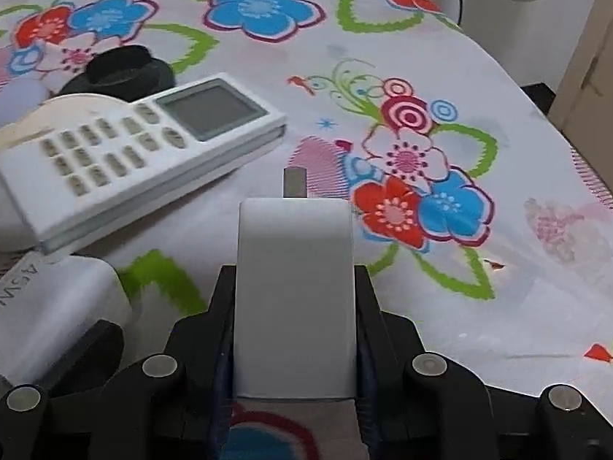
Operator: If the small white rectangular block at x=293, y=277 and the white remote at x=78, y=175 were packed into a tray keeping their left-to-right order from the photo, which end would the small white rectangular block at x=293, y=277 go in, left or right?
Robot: right
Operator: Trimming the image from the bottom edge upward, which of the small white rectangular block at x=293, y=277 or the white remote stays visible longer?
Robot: the white remote
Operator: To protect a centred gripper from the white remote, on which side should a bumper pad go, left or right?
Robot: left
